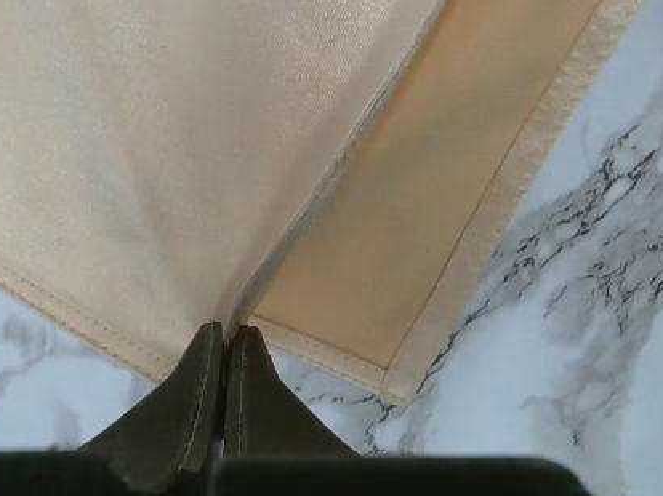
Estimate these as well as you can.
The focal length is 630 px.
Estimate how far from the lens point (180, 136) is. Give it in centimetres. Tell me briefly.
Point (180, 136) is at a depth of 15.6 centimetres.
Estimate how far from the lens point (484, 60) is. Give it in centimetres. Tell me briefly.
Point (484, 60) is at a depth of 14.5 centimetres.
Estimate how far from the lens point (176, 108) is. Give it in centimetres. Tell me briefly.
Point (176, 108) is at a depth of 15.3 centimetres.
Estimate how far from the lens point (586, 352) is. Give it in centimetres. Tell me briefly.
Point (586, 352) is at a depth of 18.0 centimetres.
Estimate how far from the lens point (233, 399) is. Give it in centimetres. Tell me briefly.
Point (233, 399) is at a depth of 9.5 centimetres.
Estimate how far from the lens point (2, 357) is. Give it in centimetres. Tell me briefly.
Point (2, 357) is at a depth of 20.0 centimetres.
